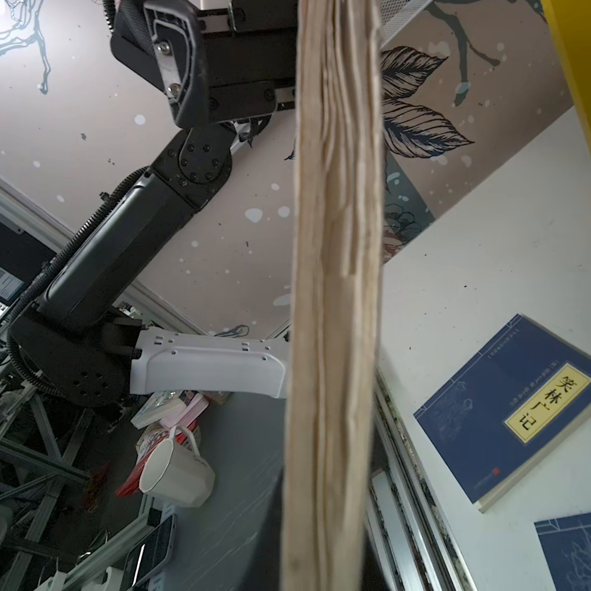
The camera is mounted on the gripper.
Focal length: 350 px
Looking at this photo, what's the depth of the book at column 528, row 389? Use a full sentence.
The book at column 528, row 389 lies at roughly 15.5in from the camera.

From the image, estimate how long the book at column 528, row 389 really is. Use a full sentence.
The longest visible dimension of the book at column 528, row 389 is 7.3in.

